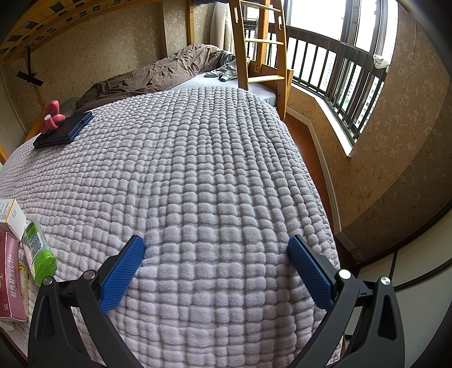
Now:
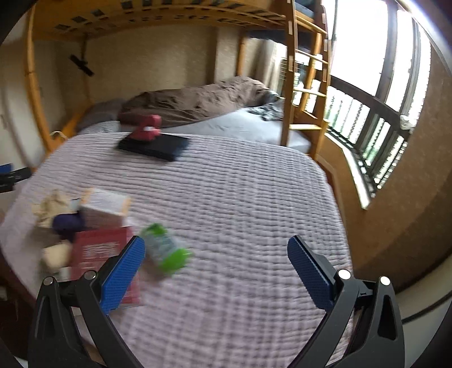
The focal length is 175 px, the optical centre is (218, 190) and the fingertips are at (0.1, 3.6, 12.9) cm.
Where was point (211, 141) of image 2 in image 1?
[115, 106]
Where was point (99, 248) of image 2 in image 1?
out of view
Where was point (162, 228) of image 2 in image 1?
[36, 227]
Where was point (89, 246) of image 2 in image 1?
out of view
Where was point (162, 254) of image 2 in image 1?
[30, 261]
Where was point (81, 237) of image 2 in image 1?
out of view
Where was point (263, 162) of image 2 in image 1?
[174, 109]
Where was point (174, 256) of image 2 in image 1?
[36, 262]
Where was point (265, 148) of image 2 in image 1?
[182, 93]
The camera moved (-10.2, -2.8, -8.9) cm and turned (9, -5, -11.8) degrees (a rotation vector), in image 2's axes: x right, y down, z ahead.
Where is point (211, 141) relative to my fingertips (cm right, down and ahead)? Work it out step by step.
In image 1: (115, 106)
Lens distortion: too large to triangulate
Estimated depth: about 34.5 cm
Right of the camera: about -1.5 cm
Down from the camera: about -9.9 cm
From the fingertips = (right, down, depth) - fingertips = (-1.5, -9.9, 34.5) - (0.1, 3.6, 12.9) = (-1.6, -13.5, 21.6) cm
Between the fingers? no
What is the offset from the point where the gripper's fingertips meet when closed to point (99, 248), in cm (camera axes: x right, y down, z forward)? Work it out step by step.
In image 1: out of view, so can't triangulate
Estimated depth: about 14.1 cm
Right of the camera: about -12.1 cm
Down from the camera: about 5.9 cm
From the fingertips = (right, down, depth) - fingertips = (-12.1, 5.9, 14.1) - (0.1, 3.6, 12.9) = (-12.2, 2.3, 1.2) cm
Between the fingers? no
